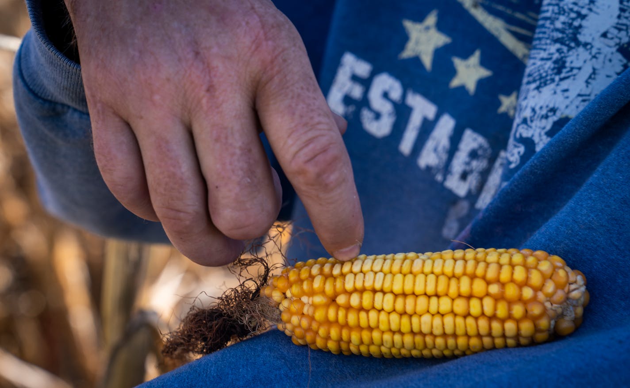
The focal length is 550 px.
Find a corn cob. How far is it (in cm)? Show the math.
Pixel: (428, 301)
Edges: (266, 296), (586, 296)
Size in the image = 586 - 266 = 320 px
True size ≈ 12.5 cm
Distance = focal length · true size / size in the image = 550 · 12.5 / 320 = 21.5 cm
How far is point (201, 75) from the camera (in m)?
0.188
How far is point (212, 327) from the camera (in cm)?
27.4
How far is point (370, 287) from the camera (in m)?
0.224
